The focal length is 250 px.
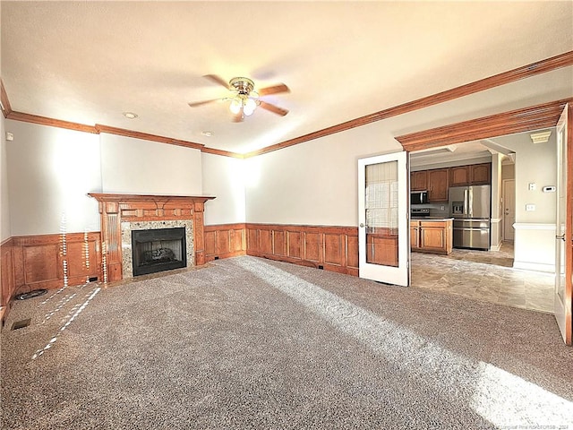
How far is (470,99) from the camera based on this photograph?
122 inches

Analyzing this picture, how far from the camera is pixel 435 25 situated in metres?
2.06

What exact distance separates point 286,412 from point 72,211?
462 centimetres

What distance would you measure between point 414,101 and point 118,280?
5.43 m

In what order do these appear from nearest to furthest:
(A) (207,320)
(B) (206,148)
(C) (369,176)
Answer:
(A) (207,320) → (C) (369,176) → (B) (206,148)

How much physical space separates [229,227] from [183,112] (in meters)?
3.09

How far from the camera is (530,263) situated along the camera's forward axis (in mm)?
4719

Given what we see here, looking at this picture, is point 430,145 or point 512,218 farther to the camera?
point 512,218

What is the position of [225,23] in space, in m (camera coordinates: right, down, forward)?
(-0.48, -1.51, 1.98)

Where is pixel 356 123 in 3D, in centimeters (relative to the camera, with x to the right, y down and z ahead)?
(117, -153, 420)

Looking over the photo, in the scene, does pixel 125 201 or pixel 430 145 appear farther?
pixel 125 201

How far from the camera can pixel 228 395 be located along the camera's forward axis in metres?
1.56

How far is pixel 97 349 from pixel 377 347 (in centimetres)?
234

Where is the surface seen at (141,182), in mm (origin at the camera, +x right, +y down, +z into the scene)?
(-2738, -615, 4742)

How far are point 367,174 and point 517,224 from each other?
339cm

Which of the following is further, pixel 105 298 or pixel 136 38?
pixel 105 298

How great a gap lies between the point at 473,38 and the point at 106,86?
150 inches

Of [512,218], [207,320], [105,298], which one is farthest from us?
[512,218]

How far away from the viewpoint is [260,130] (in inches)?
182

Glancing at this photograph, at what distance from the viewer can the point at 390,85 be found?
3.04 meters

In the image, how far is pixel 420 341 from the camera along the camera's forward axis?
2.17 meters

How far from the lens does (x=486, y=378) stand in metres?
1.70

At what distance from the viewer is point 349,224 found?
14.7ft
